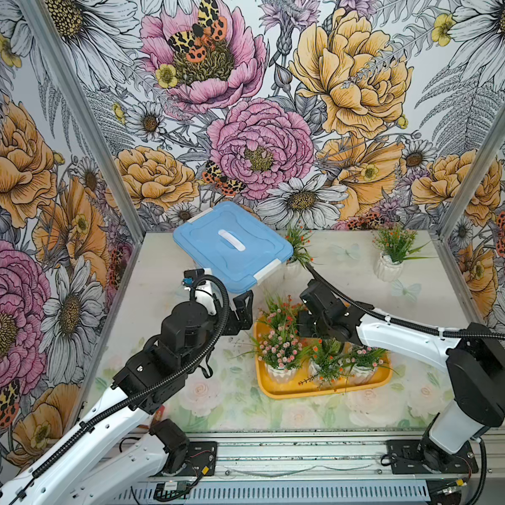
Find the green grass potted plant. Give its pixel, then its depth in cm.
(394, 242), 104.8 cm
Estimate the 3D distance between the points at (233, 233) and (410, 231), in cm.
55.5
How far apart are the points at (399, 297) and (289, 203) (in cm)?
51.0
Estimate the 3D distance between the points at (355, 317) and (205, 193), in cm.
76.3
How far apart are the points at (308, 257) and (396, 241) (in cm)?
29.6
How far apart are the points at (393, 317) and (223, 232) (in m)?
0.596
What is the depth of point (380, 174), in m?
1.093
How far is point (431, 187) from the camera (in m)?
1.133
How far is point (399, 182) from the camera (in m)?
1.114
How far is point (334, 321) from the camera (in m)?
0.652
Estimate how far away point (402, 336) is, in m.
0.543
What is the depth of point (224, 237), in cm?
97.2
